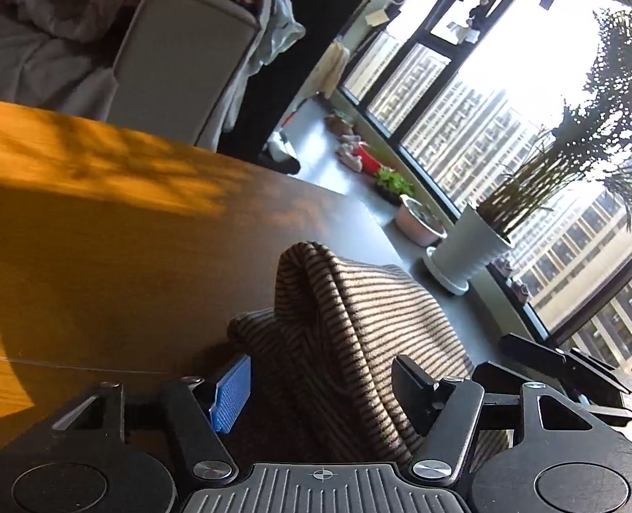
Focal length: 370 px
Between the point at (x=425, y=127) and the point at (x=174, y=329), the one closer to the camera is the point at (x=174, y=329).
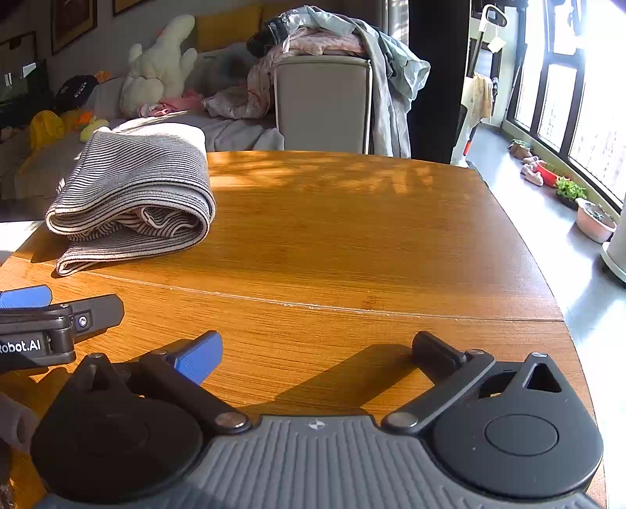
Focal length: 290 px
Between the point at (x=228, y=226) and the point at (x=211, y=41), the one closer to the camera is the point at (x=228, y=226).
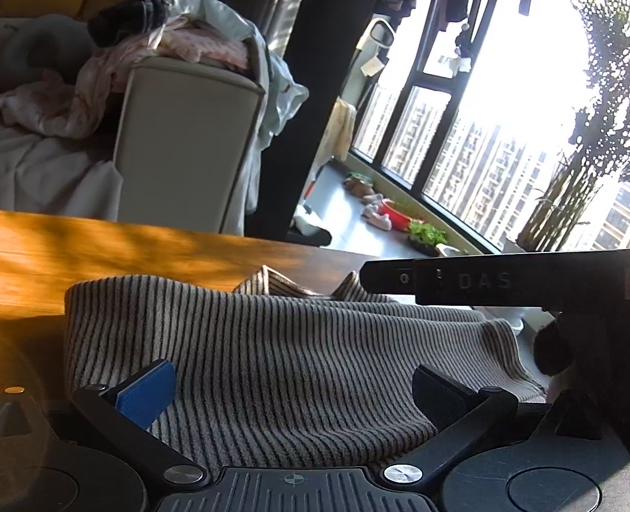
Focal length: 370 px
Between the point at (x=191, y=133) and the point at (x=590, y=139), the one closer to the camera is the point at (x=191, y=133).
